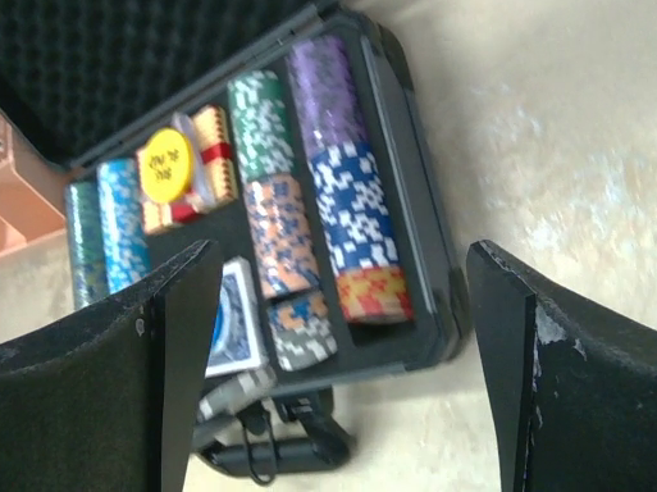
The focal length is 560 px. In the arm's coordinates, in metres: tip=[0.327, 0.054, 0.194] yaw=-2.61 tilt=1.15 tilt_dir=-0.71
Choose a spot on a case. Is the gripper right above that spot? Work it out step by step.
Case: at (400, 133)
Where the gripper would land: (551, 261)
Gap right in the picture ~ -0.066 m
Gap up in the picture ~ 0.070 m
Picture right, in the arm's axes = (cos(yaw), sin(yaw)) = (cos(-2.61), sin(-2.61)) = (-0.862, -0.507)
Picture up, in the arm's axes = (-sin(yaw), cos(yaw)) = (0.507, -0.862)
Move = gap right * picture right + gap up * picture up = -0.066 * (-0.862, -0.507) + 0.070 * (0.507, -0.862) = (0.092, -0.027) m
Target = tip + move = (0.327, 0.054) + (0.092, -0.027) = (0.419, 0.027) m
Length of the move = sqrt(0.092**2 + (-0.027)**2) = 0.096 m
Lined up (within 0.02 m)? 0.096 >= 0.02, so no
